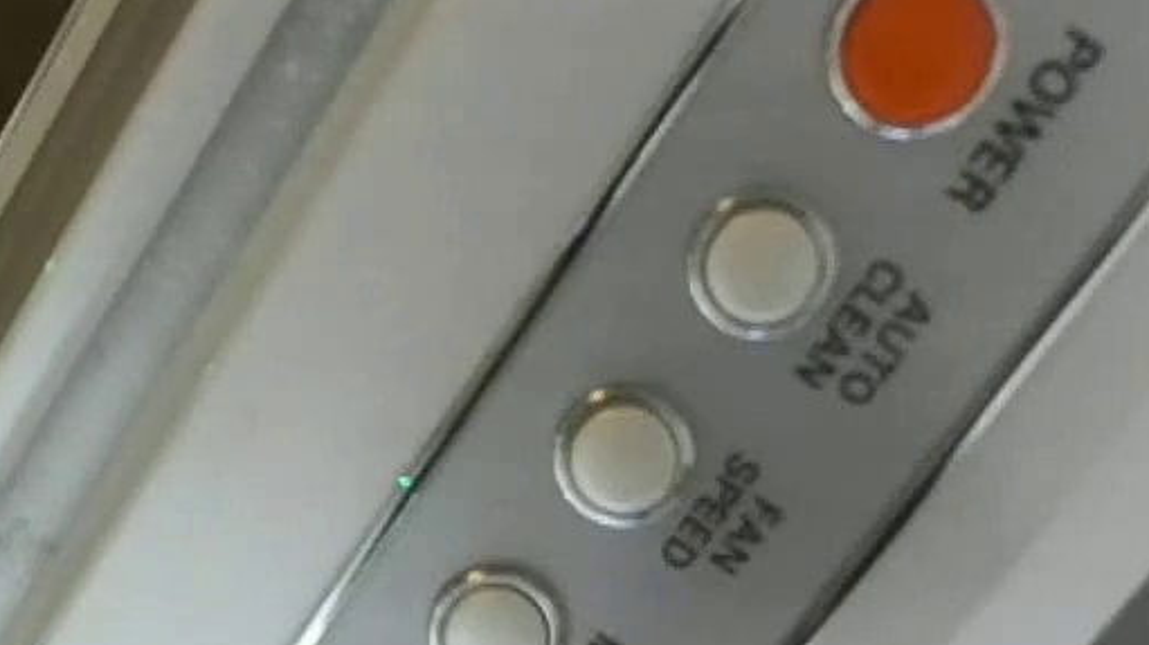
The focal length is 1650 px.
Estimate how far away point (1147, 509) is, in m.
0.18
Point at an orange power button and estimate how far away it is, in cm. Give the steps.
Pixel: (914, 48)
Opposite edges: (826, 49), (1003, 49)
Apparent size = 1003 − 826 = 177 px
Physical size ≈ 1.8 cm
Depth = focal length × physical size ÷ apparent size = 1650 × 1.8 ÷ 177 = 16.8 cm
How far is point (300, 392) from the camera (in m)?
0.19
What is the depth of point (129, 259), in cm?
19.6
